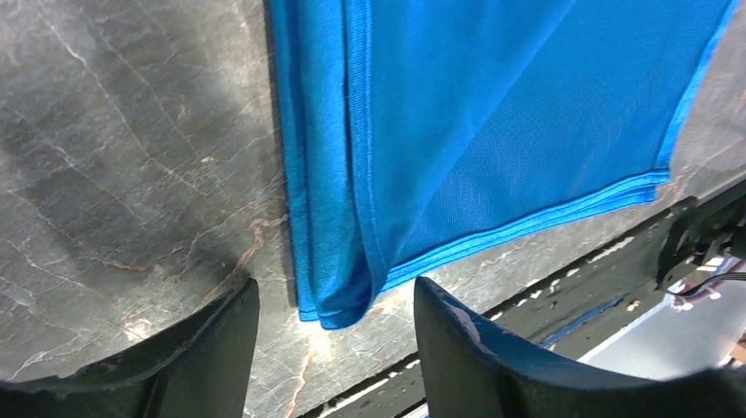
Q: What advance is still needed to bring the fingertips level with the bright blue wrinkly cloth napkin seen at (483,114) (centimetres)? Round it.
A: approx. 6 centimetres
Q: Is the gripper currently to the right of the bright blue wrinkly cloth napkin seen at (483,114), so that it must move left? Yes or no?
A: no
